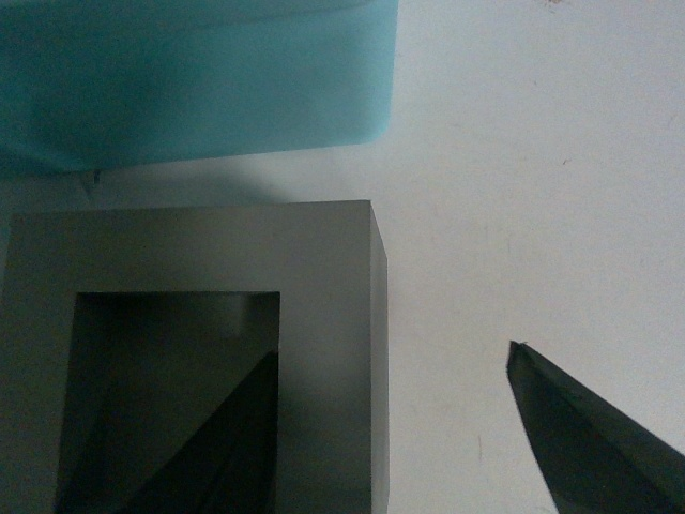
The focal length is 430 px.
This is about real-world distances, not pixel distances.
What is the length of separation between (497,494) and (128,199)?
0.643ft

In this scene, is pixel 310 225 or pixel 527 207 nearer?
pixel 310 225

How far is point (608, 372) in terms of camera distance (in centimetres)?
15.7

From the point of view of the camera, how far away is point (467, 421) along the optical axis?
161 millimetres

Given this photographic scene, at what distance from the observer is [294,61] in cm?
11.3

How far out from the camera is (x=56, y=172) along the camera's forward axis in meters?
0.198

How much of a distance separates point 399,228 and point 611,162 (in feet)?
0.285

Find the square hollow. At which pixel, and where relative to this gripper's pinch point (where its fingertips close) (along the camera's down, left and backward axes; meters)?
(321, 247), offset (-0.026, 0.013, 0.005)

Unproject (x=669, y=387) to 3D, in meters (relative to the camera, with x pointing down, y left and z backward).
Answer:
(0.045, -0.118, -0.153)

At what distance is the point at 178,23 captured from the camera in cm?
9.7

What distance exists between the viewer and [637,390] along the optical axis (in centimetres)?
15.5

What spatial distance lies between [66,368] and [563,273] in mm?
163

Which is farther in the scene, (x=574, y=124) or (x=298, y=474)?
(x=574, y=124)

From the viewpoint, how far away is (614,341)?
0.158 m

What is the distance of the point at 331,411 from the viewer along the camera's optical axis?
3.44 inches

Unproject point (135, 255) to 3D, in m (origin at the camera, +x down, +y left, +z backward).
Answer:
(-0.002, 0.049, -0.099)

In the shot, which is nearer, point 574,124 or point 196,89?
point 196,89

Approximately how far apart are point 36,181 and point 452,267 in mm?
198
